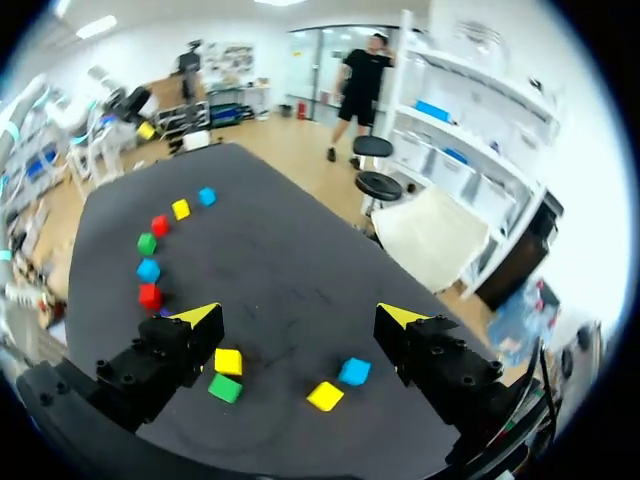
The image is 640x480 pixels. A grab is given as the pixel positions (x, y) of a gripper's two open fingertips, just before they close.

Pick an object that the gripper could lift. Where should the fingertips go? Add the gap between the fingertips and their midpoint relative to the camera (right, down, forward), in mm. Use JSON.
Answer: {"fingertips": [[205, 380], [252, 398]], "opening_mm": 67, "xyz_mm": [-101, 203, 202]}

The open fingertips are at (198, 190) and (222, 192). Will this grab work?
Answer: No

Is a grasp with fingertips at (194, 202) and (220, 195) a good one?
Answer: Yes

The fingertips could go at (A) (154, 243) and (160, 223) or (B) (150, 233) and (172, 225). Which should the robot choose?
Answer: B

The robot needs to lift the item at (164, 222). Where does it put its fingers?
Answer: [[151, 230], [171, 226]]

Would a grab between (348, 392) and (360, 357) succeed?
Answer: Yes

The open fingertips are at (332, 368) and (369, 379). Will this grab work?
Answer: Yes

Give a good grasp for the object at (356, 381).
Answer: [[333, 367], [368, 379]]

